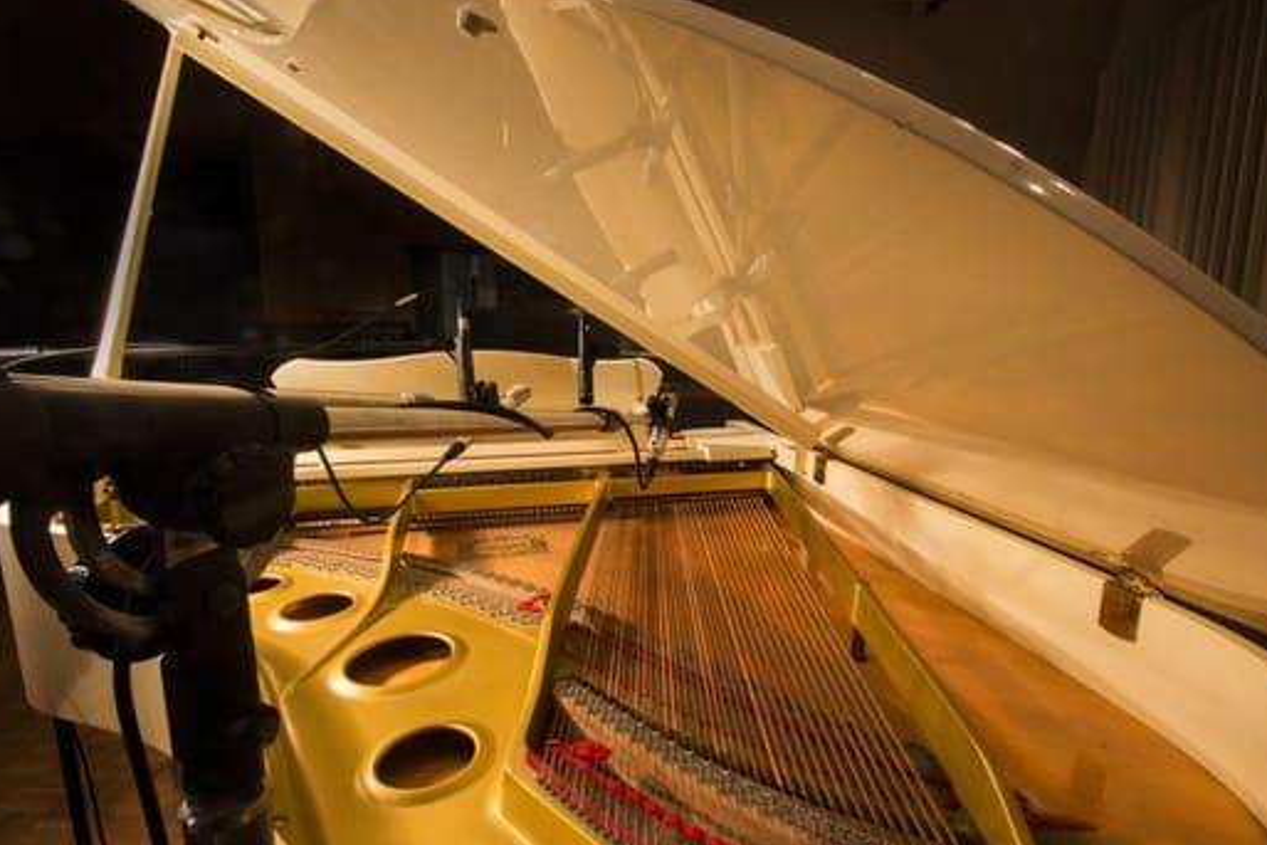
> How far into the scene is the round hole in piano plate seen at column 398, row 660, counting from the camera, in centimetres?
The round hole in piano plate seen at column 398, row 660 sits about 65.0 centimetres away.
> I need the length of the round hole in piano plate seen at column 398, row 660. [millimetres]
Roughly 95 millimetres.
